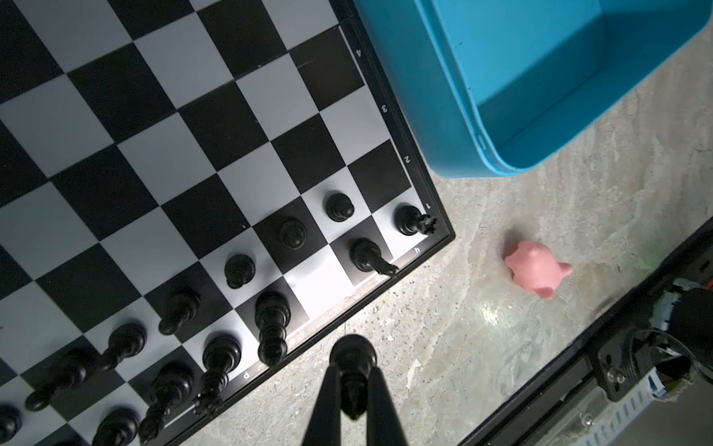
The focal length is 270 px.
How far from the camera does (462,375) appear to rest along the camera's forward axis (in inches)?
8.77

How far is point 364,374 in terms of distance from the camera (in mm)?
97

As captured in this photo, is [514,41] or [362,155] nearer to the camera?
[362,155]

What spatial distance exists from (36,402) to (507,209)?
288 mm

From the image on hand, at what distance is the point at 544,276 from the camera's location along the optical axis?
0.664 ft

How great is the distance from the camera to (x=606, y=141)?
0.781 feet

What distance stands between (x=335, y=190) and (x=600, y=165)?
24.2 cm

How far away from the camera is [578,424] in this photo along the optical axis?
265 millimetres

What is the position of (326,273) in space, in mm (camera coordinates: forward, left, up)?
(161, 19, -28)

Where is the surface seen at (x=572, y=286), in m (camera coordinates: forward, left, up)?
(0.247, -0.195, -0.054)

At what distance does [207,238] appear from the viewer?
0.14m

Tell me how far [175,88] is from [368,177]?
108mm

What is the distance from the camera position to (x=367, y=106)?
6.20 inches

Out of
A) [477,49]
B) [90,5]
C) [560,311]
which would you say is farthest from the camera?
[560,311]

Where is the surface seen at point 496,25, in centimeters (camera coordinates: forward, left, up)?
(19.2, -9.8, 12.9)

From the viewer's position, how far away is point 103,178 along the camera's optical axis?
0.12 m

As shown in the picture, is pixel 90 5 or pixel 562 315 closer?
pixel 90 5

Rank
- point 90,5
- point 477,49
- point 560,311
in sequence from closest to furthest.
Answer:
1. point 90,5
2. point 477,49
3. point 560,311

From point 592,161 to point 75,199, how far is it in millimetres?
357

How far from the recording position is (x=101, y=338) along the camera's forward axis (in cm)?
13.2

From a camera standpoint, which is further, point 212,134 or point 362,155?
point 362,155

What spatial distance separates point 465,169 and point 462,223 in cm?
5.6

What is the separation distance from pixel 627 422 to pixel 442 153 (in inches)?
13.70
